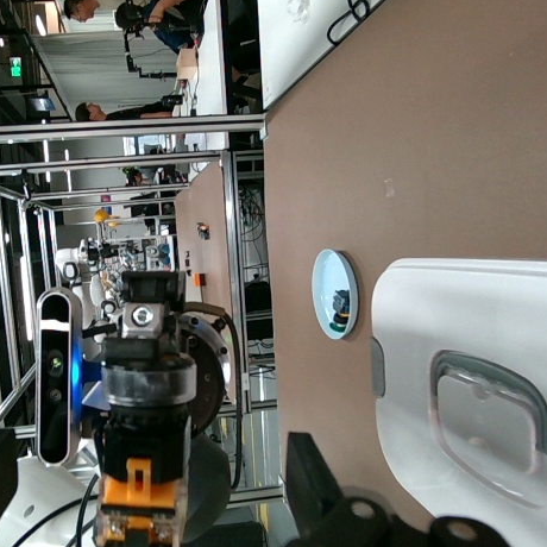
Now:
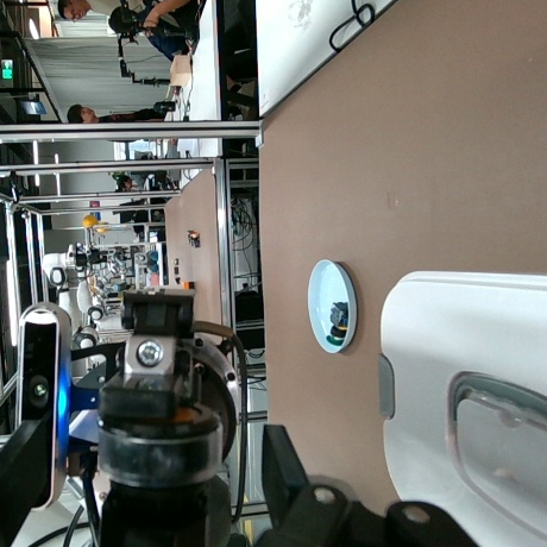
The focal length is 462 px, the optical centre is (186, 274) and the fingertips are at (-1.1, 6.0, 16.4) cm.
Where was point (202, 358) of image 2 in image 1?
[197, 333]
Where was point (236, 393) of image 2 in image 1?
[227, 365]
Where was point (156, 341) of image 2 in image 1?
[147, 307]
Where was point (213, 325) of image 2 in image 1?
[207, 305]
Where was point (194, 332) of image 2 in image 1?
[188, 309]
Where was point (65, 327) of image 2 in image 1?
[77, 309]
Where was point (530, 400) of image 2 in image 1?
[498, 374]
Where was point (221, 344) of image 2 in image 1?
[215, 322]
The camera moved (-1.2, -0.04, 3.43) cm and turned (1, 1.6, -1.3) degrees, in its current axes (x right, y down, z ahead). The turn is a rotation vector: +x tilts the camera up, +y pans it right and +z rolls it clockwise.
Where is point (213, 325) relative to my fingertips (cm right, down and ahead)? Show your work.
Match in image 1: (207, 305)
Lens distortion: small
Corrected for the turn = (207, 305) rotated by (-1, -1.6, 1.3) degrees = (193, 313)
Parallax in x = 193 − 213 = -20 px
Pixels from centre = 193 − 186 = 7 px
Depth = (focal length × move right − pixels from centre × move ahead) / parallax = (462 × (-1.2) − 7 × 3.43) / (-20) = (-554.4 − 24.01) / (-20) = -578.41 / (-20) = 28.9 cm
Right of the camera = (x − centre x) × depth / focal length = (213 − 186) × 28.9 / 462 = 1.7 cm
Down from the camera = (y − centre y) × depth / focal length = (325 − 274) × 28.9 / 462 = 3.2 cm
Offset = (right, down, depth) − fingertips = (1.7, 3.2, 28.9) − (-1.1, 6.0, 16.4) = (2.8, -2.8, 12.5) cm
If I closed now, would that point be between the fingertips? no
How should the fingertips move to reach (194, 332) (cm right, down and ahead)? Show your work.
Match in image 1: (188, 309)
Lens distortion: small
Corrected for the turn = (188, 309) rotated by (-1, -1.6, 1.3) degrees = (174, 317)
Parallax in x = 174 − 194 = -20 px
Pixels from centre = 174 − 186 = -12 px
Depth = (focal length × move right − pixels from centre × move ahead) / parallax = (462 × (-1.2) − (-12) × 3.43) / (-20) = (-554.4 − (-41.16)) / (-20) = -513.24 / (-20) = 25.7 cm
Right of the camera = (x − centre x) × depth / focal length = (194 − 186) × 25.7 / 462 = 0.4 cm
Down from the camera = (y − centre y) × depth / focal length = (332 − 274) × 25.7 / 462 = 3.2 cm
Offset = (right, down, depth) − fingertips = (0.4, 3.2, 25.7) − (-1.1, 6.0, 16.4) = (1.5, -2.8, 9.3) cm
If I closed now, would that point be between the fingertips? no
